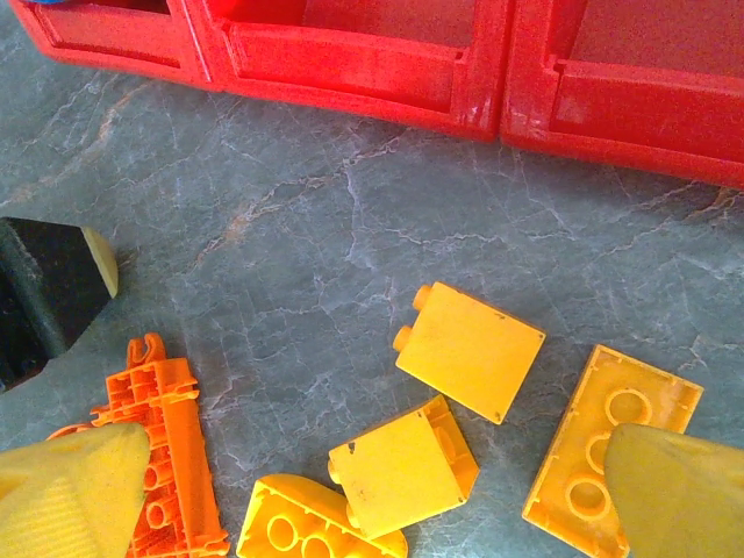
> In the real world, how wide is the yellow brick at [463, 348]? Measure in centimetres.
3.8 centimeters
